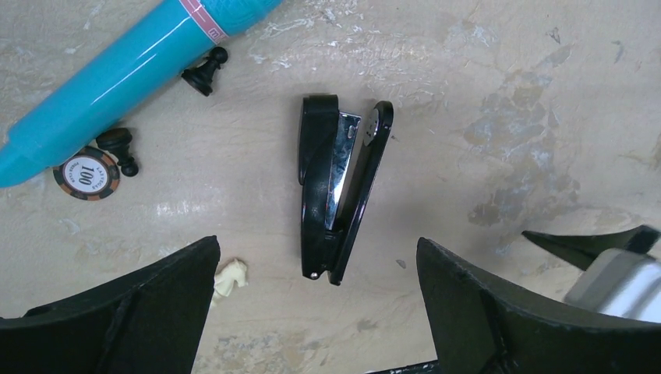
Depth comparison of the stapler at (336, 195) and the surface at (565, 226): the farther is the surface at (565, 226).
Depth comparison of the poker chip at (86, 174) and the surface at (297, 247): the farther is the surface at (297, 247).
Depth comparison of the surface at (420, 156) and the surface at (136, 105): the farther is the surface at (420, 156).
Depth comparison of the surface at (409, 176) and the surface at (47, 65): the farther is the surface at (409, 176).
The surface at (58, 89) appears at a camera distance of 20 cm.
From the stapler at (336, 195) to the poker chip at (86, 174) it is 18 cm.
